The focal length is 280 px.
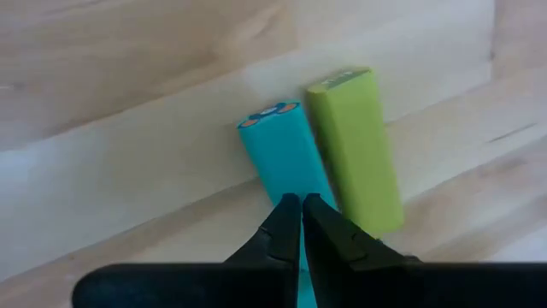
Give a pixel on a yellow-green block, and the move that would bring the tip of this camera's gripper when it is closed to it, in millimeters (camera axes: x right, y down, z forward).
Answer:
(355,146), offset (22, -23, 3)

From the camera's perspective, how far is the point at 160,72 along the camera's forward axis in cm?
9.7

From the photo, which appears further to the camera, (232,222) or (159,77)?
(232,222)

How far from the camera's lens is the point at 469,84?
5.25 inches

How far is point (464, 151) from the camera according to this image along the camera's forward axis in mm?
148

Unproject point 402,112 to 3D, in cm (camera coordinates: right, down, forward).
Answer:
(5.9, -2.1, 12.9)

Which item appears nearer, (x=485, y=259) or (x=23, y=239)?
(x=23, y=239)

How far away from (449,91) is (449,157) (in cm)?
3.6

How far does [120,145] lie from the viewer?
0.102m

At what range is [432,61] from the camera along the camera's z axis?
124 millimetres

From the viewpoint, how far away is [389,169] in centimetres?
12.2

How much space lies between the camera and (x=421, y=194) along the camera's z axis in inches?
5.91

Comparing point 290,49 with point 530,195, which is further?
point 530,195

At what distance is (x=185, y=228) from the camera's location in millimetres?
120

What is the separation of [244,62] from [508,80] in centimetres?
13.5

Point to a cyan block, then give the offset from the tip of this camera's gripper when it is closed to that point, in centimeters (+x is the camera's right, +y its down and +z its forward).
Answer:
(286, 158), offset (-0.6, -1.8, -0.6)

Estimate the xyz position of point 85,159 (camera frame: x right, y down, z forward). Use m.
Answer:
(-0.070, 0.001, 0.100)

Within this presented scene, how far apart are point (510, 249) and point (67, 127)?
26.5 centimetres

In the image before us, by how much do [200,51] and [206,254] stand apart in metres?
0.088
